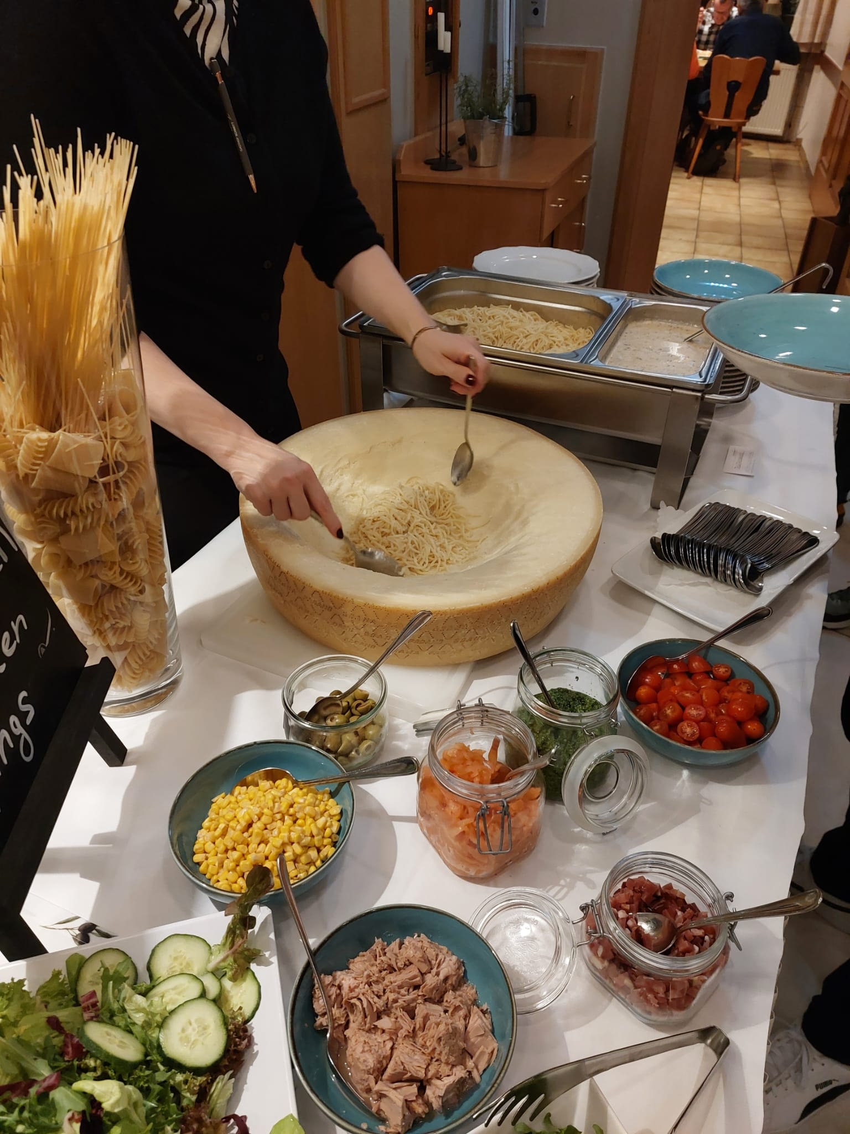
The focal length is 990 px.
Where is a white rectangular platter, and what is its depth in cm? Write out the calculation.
Location: (709, 591)
Opposite edges: (625, 582), (835, 541)
Apparent size = √((835 − 625)² + (582 − 541)²) = 214 px
Real size ≈ 24.8 cm
Distance = focal length × real size / apparent size = 990 × 24.8 / 214 = 114.7 cm
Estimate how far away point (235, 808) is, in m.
0.847
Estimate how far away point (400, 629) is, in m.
0.980
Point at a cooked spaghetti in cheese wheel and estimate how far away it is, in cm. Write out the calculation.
Location: (496, 551)
Opposite edges: (250, 555), (601, 517)
Apparent size = √((601 − 250)² + (555 − 517)²) = 353 px
Real size ≈ 38.3 cm
Distance = focal length × real size / apparent size = 990 × 38.3 / 353 = 107.4 cm
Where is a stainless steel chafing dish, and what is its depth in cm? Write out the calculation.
Location: (564, 380)
Opposite edges: (354, 315), (741, 400)
Apparent size = √((741 − 354)² + (400 − 315)²) = 396 px
Real size ≈ 54.6 cm
Distance = focal length × real size / apparent size = 990 × 54.6 / 396 = 136.5 cm
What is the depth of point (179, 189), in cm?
118.3
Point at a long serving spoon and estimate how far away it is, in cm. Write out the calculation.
Location: (332, 1034)
Opposite edges: (278, 855), (371, 1116)
Apparent size = √((371 − 278)² + (1116 − 855)²) = 277 px
Real size ≈ 20.7 cm
Distance = focal length × real size / apparent size = 990 × 20.7 / 277 = 74.0 cm
